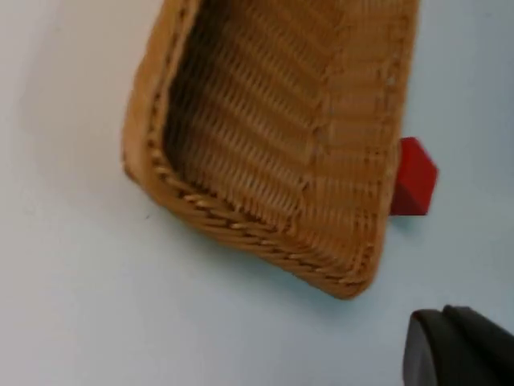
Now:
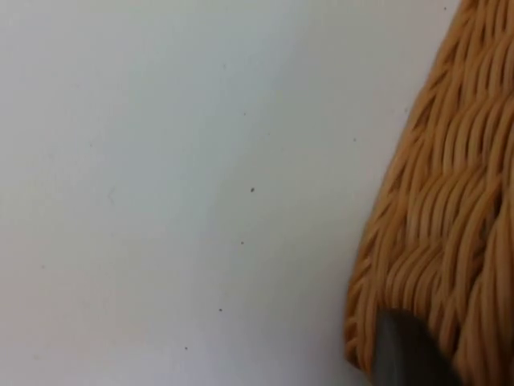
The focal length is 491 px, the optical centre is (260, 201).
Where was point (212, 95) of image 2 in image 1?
out of view
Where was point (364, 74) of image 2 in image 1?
out of view
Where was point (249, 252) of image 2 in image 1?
[55, 61]
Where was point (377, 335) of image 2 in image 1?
on the gripper
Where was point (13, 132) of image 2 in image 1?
out of view
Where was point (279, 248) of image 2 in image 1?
[74, 64]
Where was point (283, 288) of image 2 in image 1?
[79, 88]
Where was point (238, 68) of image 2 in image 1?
out of view
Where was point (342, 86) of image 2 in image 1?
out of view
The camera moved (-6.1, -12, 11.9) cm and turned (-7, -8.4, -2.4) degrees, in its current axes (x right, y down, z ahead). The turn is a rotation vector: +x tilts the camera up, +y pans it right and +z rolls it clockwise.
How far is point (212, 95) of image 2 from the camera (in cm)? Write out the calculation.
Match in image 1: out of view, so can't triangulate
Estimated depth ≈ 12.6 cm
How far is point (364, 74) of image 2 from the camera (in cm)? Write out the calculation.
Match in image 1: out of view, so can't triangulate
Estimated depth ≈ 15.4 cm
